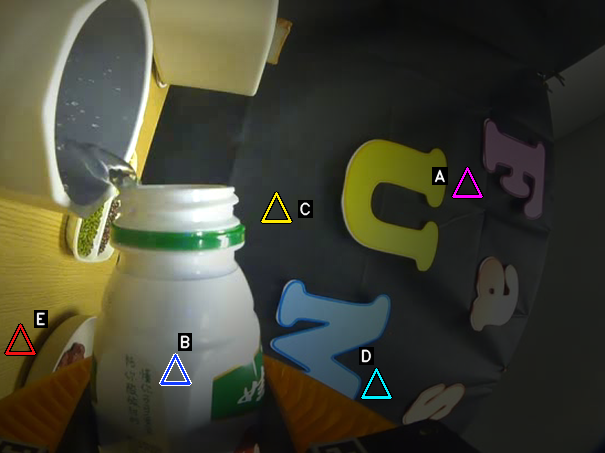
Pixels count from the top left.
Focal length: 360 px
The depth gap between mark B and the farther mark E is 13.7 cm.
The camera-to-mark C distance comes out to 69.2 cm.
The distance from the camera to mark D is 75.4 cm.
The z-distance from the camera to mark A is 81.7 cm.
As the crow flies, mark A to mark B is 87.1 cm.
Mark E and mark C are 52.8 cm apart.
